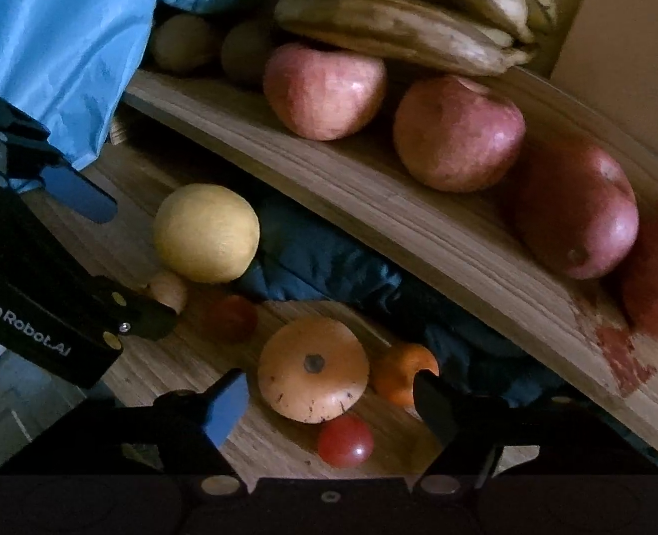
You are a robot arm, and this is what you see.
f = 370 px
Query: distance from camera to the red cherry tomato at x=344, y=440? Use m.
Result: It's roughly 0.143 meters from the lens.
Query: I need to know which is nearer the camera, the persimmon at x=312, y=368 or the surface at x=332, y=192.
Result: The persimmon at x=312, y=368 is closer.
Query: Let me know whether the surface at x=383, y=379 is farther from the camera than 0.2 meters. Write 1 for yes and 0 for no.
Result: 0
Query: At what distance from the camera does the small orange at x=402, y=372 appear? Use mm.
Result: The depth is 163 millimeters.
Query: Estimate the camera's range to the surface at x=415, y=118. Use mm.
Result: 159 millimeters.
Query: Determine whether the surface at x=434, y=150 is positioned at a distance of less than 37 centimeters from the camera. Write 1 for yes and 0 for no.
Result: 1
